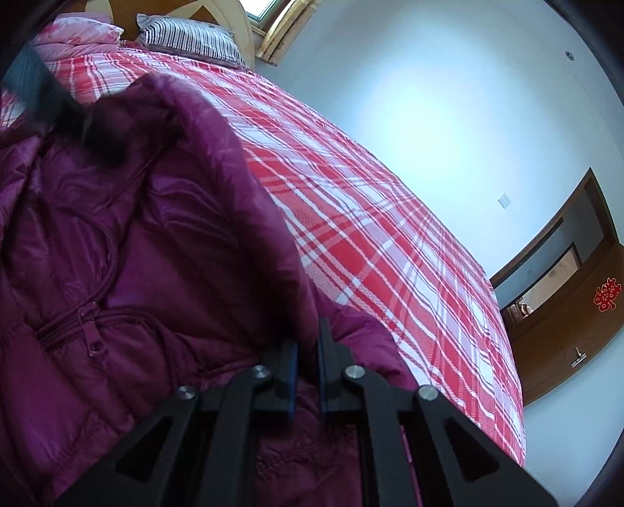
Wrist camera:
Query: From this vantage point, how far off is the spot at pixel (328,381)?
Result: approx. 3.0 in
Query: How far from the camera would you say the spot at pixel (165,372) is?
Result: approx. 2.9 in
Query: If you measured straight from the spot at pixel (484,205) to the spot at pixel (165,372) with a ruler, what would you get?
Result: approx. 77.3 in
